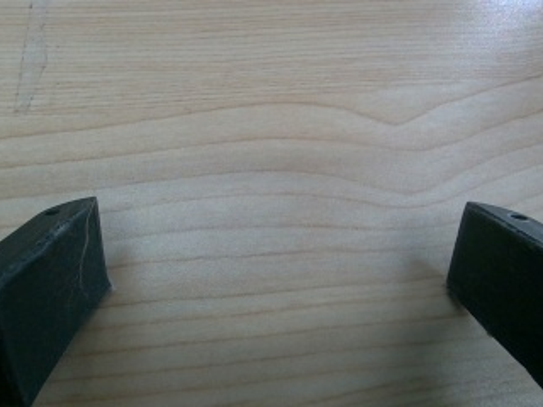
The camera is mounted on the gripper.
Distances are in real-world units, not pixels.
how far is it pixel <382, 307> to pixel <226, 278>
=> About 1.6 inches apart.
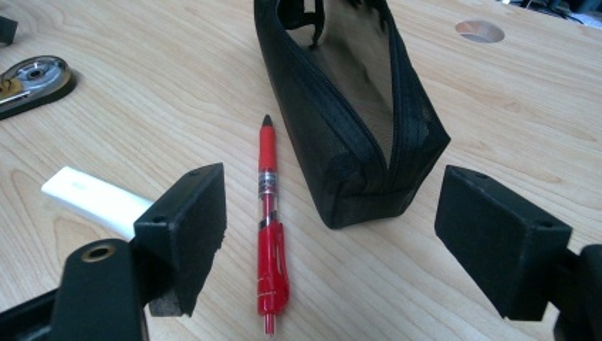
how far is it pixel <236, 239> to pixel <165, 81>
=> About 6.6 inches apart.
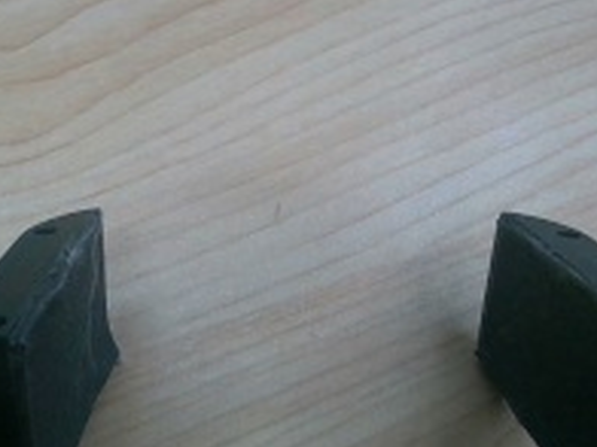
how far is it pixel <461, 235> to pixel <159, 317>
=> About 2.1 inches apart.
